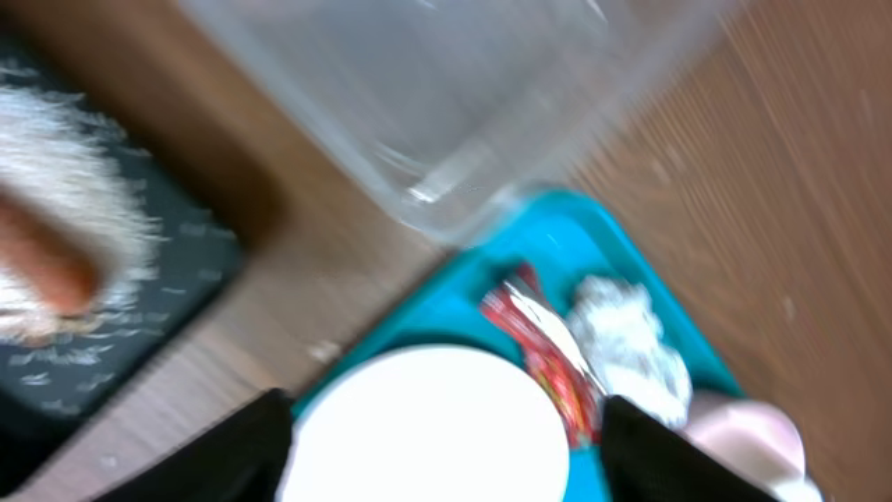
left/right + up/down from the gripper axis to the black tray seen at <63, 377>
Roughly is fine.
Move 22 cm to the left and 10 cm down.
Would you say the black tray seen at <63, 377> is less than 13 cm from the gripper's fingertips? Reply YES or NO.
NO
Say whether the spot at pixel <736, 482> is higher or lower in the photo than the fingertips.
The spot at pixel <736, 482> is lower in the photo.
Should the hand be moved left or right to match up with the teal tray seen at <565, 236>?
Easy: right.
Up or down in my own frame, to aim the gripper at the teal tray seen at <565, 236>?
For pointing at the teal tray seen at <565, 236>, the required vertical shift in the gripper's own frame is down.
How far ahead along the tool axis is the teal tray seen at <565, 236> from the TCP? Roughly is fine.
That'd be 20 cm.
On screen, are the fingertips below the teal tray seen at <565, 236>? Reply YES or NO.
YES.
